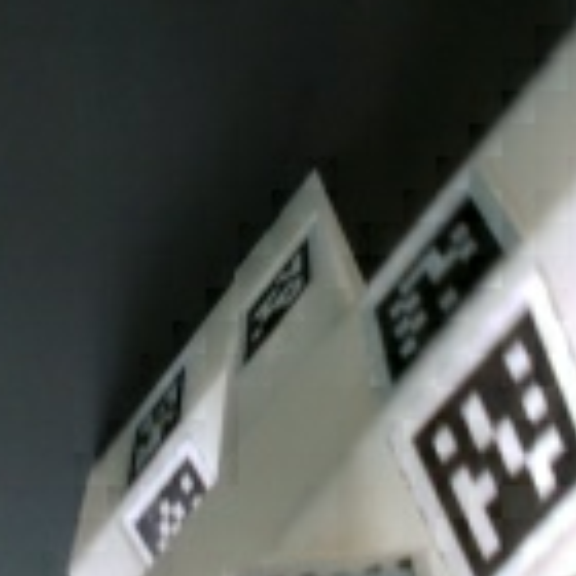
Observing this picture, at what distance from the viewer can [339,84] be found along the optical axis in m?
0.187

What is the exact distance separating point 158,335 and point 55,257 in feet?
0.107

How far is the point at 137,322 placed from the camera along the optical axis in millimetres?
198

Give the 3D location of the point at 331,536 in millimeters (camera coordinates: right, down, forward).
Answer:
(7, 23, 108)

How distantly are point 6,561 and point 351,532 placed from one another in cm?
14.9

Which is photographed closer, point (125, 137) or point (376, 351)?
point (376, 351)

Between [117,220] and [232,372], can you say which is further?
[117,220]

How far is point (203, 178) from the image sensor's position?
0.191 m

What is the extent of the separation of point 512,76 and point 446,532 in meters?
0.106

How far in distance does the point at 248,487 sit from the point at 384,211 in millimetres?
86

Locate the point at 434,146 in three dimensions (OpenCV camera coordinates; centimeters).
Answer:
(4.2, -2.3, 19.1)

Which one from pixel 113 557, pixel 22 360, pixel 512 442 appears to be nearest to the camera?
pixel 512 442

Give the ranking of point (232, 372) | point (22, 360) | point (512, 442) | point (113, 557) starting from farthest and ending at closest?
1. point (22, 360)
2. point (113, 557)
3. point (232, 372)
4. point (512, 442)

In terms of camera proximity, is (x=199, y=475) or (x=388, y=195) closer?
(x=199, y=475)

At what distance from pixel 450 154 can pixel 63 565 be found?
144 mm

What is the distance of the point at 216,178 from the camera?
0.191m

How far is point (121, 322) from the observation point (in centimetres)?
19.8

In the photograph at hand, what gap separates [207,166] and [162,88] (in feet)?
0.058

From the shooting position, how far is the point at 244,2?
0.182 meters

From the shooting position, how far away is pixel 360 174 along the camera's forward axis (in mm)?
192

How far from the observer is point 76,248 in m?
0.193

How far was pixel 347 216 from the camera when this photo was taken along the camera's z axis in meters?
0.194

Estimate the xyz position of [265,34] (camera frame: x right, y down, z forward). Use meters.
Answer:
(-0.006, -0.040, 0.184)
